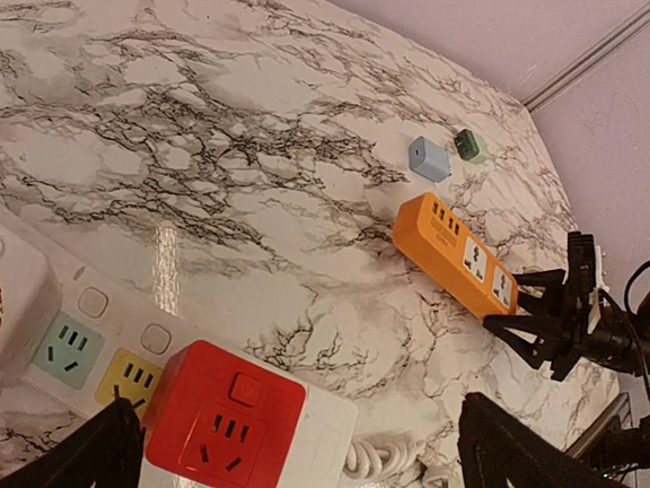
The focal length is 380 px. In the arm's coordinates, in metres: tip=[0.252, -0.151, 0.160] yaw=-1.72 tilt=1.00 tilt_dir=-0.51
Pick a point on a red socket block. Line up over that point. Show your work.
Red socket block: at (222, 415)
Spot straight below the gripper: (224, 416)
Error right in the image ~ -0.001 m
Error up in the image ~ 0.000 m
Image right, in the arm's axes = (cos(yaw), sin(yaw)) = (cos(-1.72), sin(-1.72)) = (-0.149, -0.989)
Image up, in the arm's axes = (-sin(yaw), cos(yaw)) = (0.989, -0.149)
Move = error right * image right + error up * image up = -0.001 * (-0.149, -0.989) + 0.000 * (0.989, -0.149) = (0.000, 0.001) m
Goal = tip + move = (0.252, -0.151) + (0.000, 0.001) = (0.252, -0.150) m
Length of the move = sqrt(0.000**2 + 0.001**2) = 0.001 m
Lined up to begin with (within 0.02 m)? 0.001 < 0.02, so yes
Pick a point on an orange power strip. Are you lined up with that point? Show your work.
Orange power strip: at (436, 240)
Spot straight below the gripper: (224, 416)
Error right in the image ~ 0.178 m
Error up in the image ~ 0.128 m
Image right, in the arm's axes = (cos(yaw), sin(yaw)) = (cos(-1.72), sin(-1.72)) = (-0.149, -0.989)
Image up, in the arm's axes = (-sin(yaw), cos(yaw)) = (0.989, -0.149)
Move = error right * image right + error up * image up = 0.178 * (-0.149, -0.989) + 0.128 * (0.989, -0.149) = (0.100, -0.195) m
Goal = tip + move = (0.252, -0.151) + (0.100, -0.195) = (0.352, -0.346) m
Length of the move = sqrt(0.100**2 + (-0.195)**2) = 0.219 m
Lined up (within 0.02 m)? 0.219 >= 0.02, so no
